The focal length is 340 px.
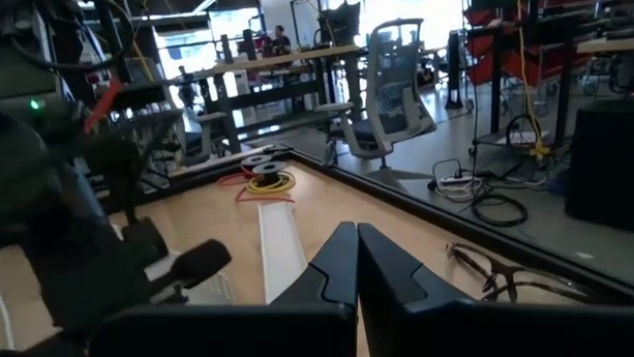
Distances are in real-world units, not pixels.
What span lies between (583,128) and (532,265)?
1746 mm

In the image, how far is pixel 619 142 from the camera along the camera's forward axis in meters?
1.549

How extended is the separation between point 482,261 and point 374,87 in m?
1.614

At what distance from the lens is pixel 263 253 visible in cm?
44.3

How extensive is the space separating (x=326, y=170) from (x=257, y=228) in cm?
22.8

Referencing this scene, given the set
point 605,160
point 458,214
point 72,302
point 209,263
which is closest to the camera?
point 72,302

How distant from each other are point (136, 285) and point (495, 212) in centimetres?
217.4

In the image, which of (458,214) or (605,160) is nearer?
(458,214)

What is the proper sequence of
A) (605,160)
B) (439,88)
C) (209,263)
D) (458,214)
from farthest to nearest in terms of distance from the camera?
(439,88), (605,160), (458,214), (209,263)

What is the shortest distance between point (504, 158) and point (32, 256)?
3.067m

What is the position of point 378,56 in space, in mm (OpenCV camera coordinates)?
(326, -653, 1792)

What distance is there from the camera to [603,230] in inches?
66.57

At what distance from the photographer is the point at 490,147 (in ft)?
9.958

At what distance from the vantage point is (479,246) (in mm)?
398

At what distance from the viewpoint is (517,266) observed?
349 mm

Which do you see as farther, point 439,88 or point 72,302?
point 439,88

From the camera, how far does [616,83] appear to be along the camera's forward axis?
92.26 inches

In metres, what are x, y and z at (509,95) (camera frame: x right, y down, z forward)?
(1.874, -0.806, 3.236)

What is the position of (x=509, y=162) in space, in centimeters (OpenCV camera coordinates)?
(153.8, -12.4, 265.6)

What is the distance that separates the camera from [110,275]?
0.213 metres

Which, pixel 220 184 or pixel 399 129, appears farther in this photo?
pixel 399 129

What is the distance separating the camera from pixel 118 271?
0.706ft

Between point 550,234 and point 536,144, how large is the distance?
0.979m
